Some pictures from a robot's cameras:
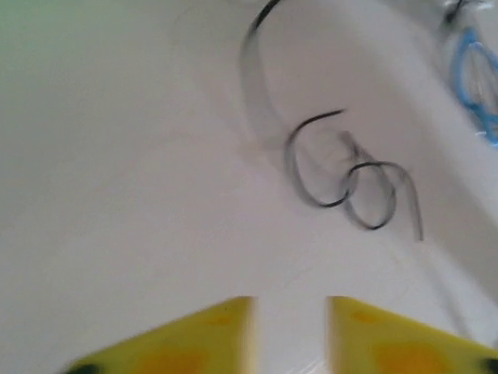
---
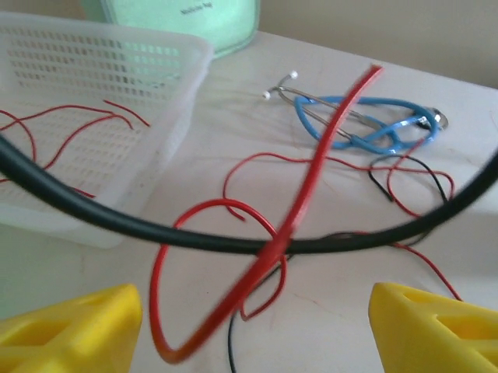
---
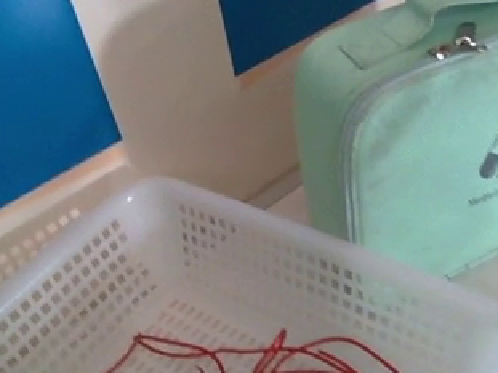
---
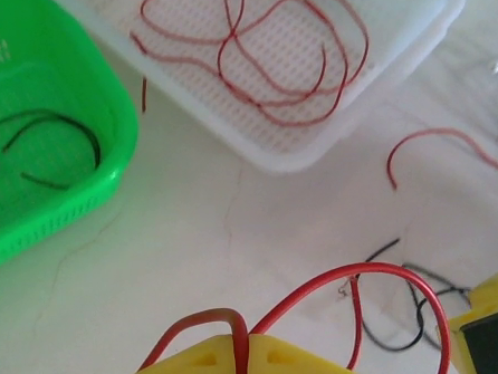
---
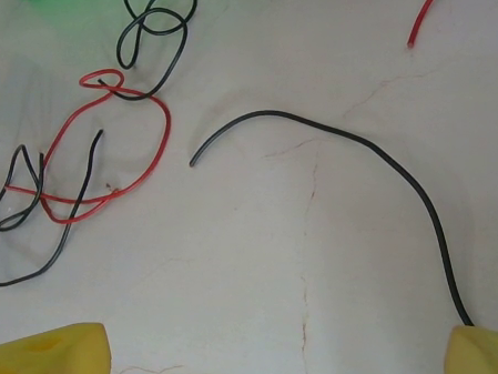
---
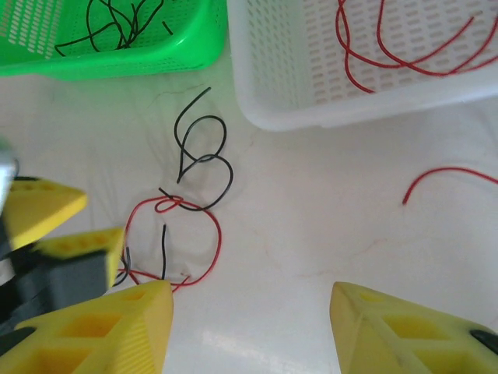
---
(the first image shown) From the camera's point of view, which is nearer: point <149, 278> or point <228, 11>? Point <149, 278>
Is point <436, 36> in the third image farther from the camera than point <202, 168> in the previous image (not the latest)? Yes
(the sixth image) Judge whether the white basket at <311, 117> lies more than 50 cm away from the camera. No
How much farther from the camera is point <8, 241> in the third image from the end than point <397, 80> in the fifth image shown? 6.1 cm
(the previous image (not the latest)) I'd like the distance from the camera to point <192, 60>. 34.6 cm
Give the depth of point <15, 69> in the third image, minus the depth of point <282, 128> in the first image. 11.5 cm
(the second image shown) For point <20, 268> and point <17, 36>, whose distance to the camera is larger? Point <17, 36>
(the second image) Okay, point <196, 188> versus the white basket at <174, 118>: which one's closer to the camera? The white basket at <174, 118>
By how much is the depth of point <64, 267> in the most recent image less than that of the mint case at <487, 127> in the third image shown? 26.0 cm
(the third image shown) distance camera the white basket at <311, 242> 45.3 cm
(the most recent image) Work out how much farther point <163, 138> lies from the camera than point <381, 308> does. 32.1 cm
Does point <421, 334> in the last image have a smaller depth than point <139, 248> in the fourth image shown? Yes
